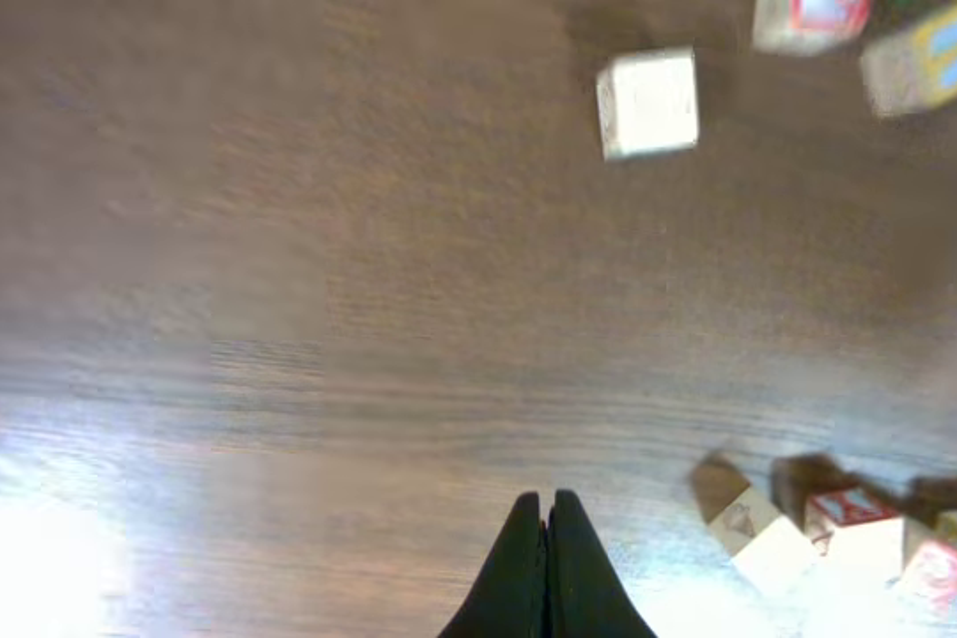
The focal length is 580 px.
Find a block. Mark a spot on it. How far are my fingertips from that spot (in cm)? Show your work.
Where the fingertips would meet: at (547, 523), depth ≈ 9.5 cm
Block: at (647, 82), depth ≈ 20.7 cm
Ahead = object depth - fingertip depth = 20.7 - 9.5 = 11.2 cm
Right of the fingertips ≈ 3.5 cm
Down from the fingertips ≈ -11.9 cm
Total distance = √(ahead² + right² + down²) = √(11.2² + 3.5² + (-11.9)²) = 16.7 cm
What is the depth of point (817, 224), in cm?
25.8
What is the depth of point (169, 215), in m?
0.223
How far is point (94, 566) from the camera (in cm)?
24.7
